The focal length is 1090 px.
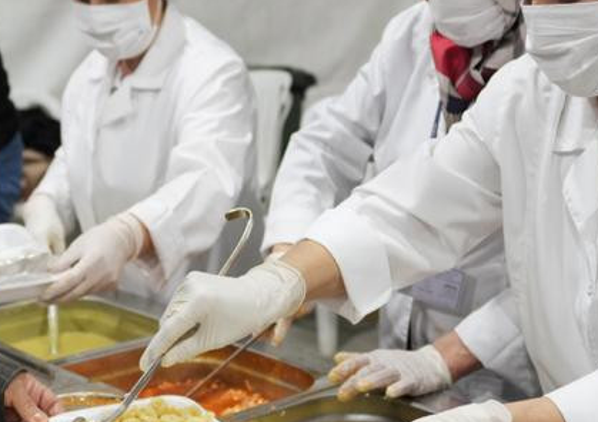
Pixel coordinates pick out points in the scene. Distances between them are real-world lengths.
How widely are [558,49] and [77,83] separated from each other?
65.7 inches

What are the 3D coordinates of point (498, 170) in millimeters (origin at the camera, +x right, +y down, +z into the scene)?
(315, -67, 1797)

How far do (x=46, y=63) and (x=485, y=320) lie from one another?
3.26m

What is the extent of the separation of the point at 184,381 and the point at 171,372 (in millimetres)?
28

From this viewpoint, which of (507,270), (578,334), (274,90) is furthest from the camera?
(274,90)

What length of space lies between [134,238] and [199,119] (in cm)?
38

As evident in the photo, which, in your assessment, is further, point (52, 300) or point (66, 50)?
point (66, 50)

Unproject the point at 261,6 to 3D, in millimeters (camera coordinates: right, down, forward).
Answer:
(-189, -1042, 5526)

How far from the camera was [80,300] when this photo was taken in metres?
2.29

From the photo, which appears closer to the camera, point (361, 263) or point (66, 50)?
point (361, 263)

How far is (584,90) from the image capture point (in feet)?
5.01

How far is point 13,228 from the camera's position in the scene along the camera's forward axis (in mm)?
2494

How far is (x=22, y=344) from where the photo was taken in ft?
7.21

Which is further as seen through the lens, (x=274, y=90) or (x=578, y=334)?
(x=274, y=90)

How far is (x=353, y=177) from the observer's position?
99.0 inches

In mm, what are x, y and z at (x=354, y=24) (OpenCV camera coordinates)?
(299, -1015, 5980)

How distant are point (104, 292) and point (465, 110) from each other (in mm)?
864

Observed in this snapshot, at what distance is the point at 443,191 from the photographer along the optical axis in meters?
1.80

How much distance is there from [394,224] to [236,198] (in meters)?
0.77

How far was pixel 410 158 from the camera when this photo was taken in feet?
6.03

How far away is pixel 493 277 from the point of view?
2.09 meters

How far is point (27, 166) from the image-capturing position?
4.33 m

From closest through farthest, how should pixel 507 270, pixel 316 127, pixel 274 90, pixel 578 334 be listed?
pixel 578 334, pixel 507 270, pixel 316 127, pixel 274 90
